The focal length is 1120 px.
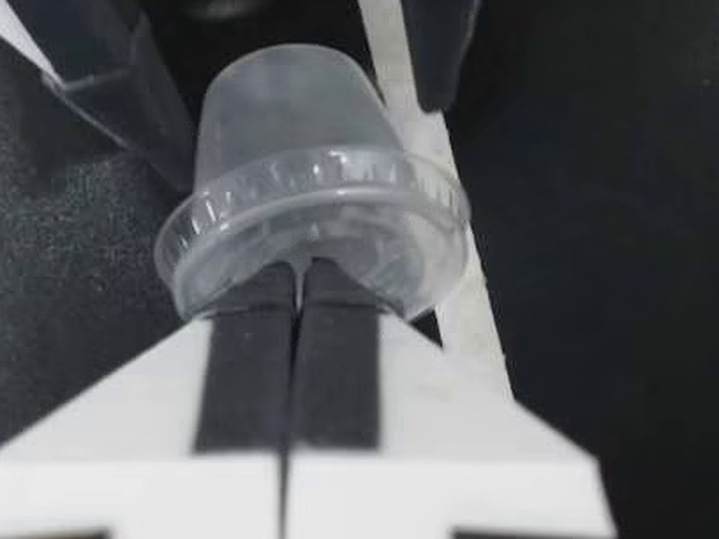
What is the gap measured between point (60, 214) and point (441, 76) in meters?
0.075

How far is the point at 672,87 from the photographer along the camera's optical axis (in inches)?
7.34

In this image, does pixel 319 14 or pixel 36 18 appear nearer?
pixel 36 18

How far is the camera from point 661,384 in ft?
0.585

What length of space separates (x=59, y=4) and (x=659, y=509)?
115 millimetres

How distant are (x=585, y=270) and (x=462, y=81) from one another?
0.126ft

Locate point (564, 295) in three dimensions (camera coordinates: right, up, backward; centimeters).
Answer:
(3.3, -0.4, -18.3)

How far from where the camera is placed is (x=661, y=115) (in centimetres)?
18.6

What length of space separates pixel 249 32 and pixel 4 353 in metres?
0.072

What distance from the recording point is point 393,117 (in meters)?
0.193

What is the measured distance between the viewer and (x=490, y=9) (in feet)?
0.638

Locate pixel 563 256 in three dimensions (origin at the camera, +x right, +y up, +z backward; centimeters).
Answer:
(3.3, 0.2, -18.5)

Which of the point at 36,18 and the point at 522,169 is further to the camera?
the point at 522,169

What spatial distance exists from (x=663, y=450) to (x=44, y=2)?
4.42 inches

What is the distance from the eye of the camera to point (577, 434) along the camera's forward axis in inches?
7.06

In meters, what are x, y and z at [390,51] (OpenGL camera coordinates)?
(0.005, 0.037, -0.195)

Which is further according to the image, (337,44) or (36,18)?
(337,44)

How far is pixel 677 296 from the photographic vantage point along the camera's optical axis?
18.0 cm

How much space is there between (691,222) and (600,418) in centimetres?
3.4

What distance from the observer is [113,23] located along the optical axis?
14.7 cm

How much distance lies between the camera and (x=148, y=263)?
19.6 centimetres
